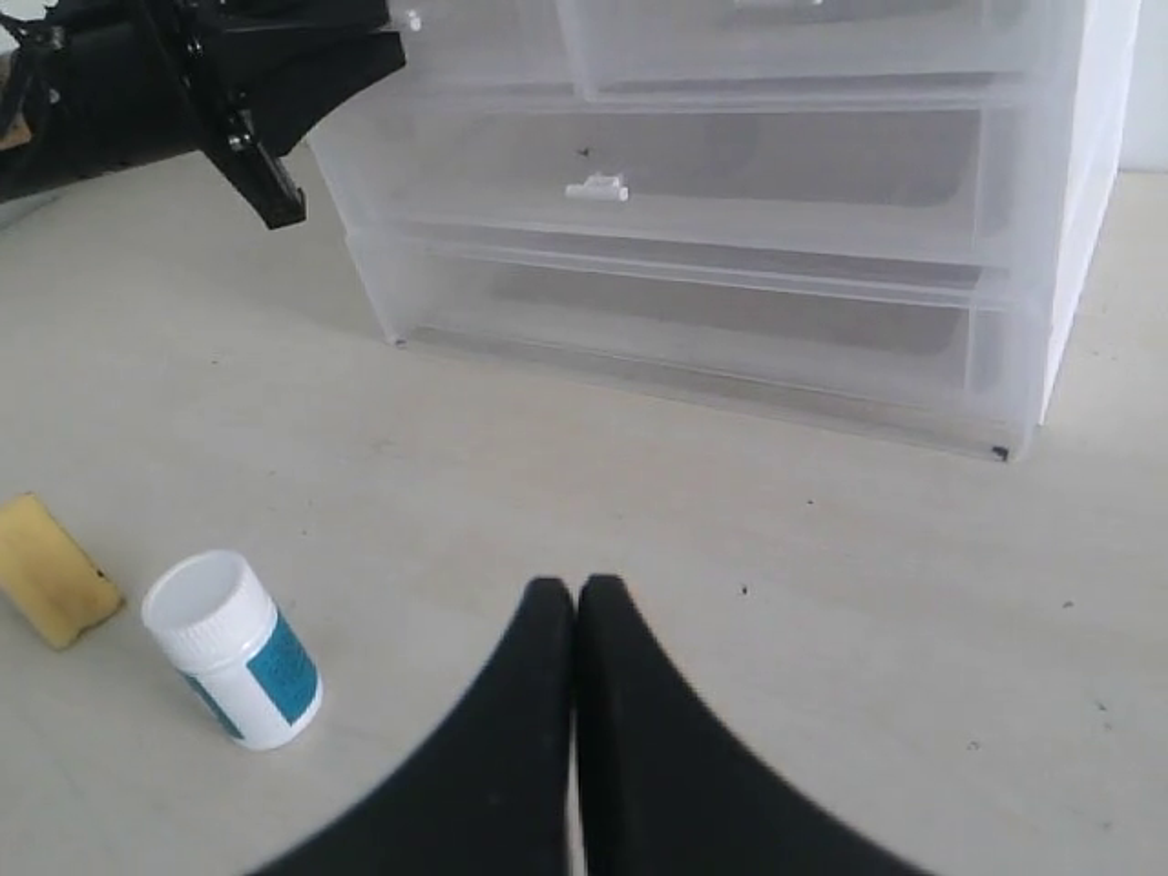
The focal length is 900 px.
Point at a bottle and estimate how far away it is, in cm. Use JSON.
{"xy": [232, 654], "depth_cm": 29.6}
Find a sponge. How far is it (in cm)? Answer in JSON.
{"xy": [52, 570], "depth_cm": 39.3}
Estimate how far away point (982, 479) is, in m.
0.356
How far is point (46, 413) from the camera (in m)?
0.575
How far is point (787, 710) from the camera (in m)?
0.292
